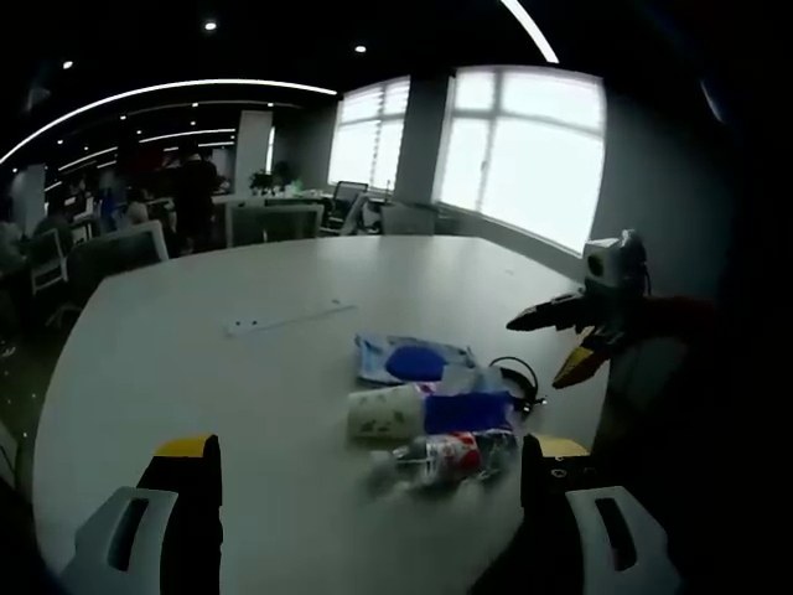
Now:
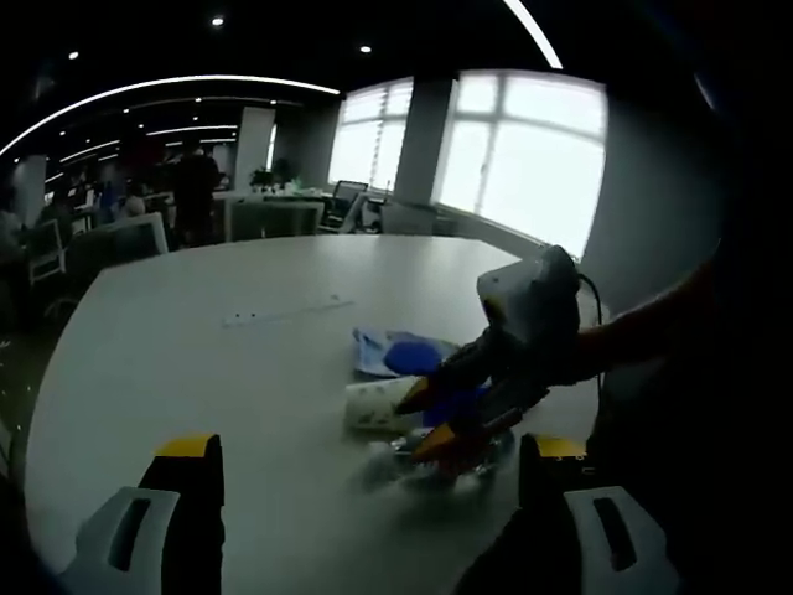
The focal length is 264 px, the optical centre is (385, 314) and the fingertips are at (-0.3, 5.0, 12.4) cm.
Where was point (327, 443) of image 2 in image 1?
[330, 451]
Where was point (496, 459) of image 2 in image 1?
[498, 462]
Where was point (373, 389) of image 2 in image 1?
[374, 397]
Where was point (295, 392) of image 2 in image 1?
[297, 400]
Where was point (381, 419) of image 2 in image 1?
[382, 427]
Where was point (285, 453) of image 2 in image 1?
[288, 461]
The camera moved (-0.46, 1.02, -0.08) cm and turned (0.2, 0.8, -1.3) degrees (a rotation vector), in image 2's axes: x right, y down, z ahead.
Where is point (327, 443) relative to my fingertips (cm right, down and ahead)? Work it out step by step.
In image 1: (330, 451)
Lens distortion: too large to triangulate
Depth by eye ≈ 28.6 cm
Right of the camera ≈ -7.0 cm
Down from the camera ≈ 15.5 cm
From the fingertips = (right, down, depth) - fingertips = (-7.0, 15.5, 28.6) - (-0.3, 5.0, 12.4) = (-6.7, 10.5, 16.2) cm
Between the fingers? no
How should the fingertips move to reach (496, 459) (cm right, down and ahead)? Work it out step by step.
In image 1: (498, 462)
Lens distortion: too large to triangulate
Depth by eye ≈ 28.5 cm
Right of the camera ≈ 14.4 cm
Down from the camera ≈ 18.9 cm
From the fingertips = (right, down, depth) - fingertips = (14.4, 18.9, 28.5) - (-0.3, 5.0, 12.4) = (14.7, 13.9, 16.1) cm
Between the fingers? no
